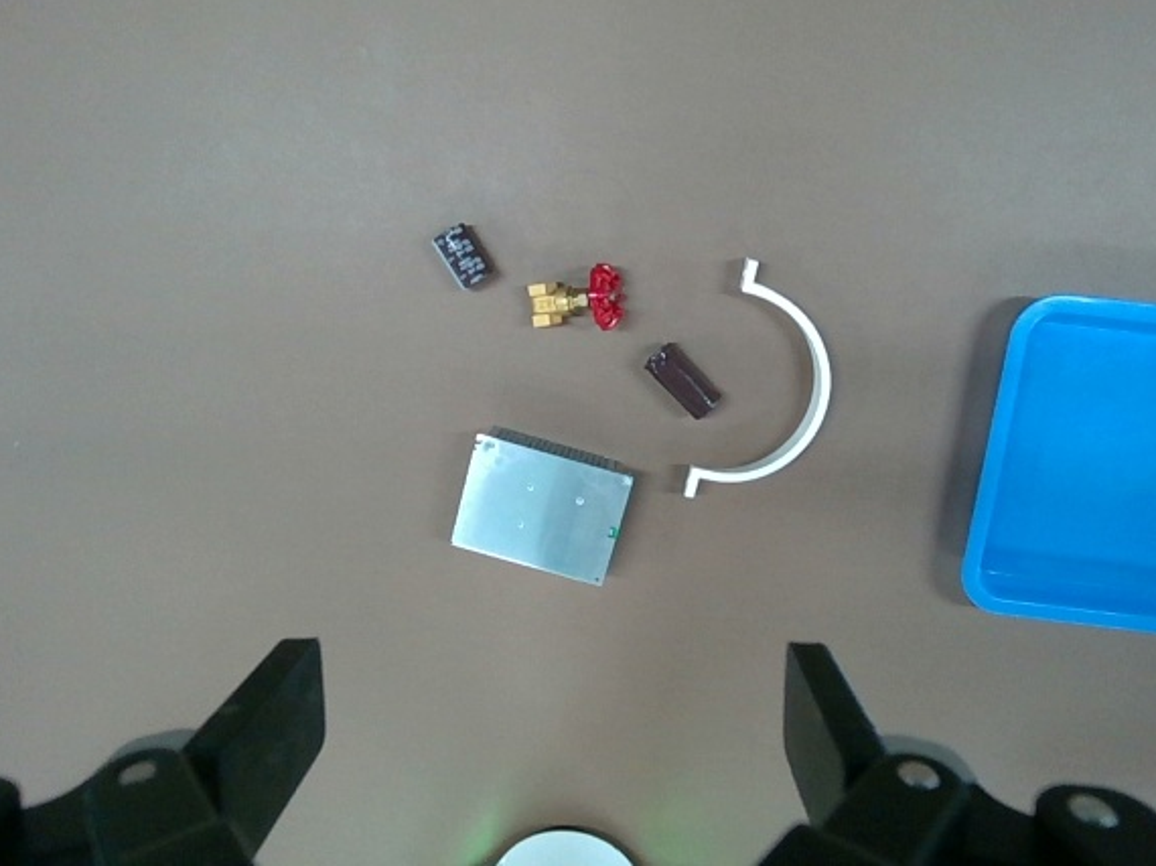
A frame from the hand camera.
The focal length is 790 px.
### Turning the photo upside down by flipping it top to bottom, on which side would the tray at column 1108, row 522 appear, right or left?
Right

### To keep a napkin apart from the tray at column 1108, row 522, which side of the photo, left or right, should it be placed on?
Left

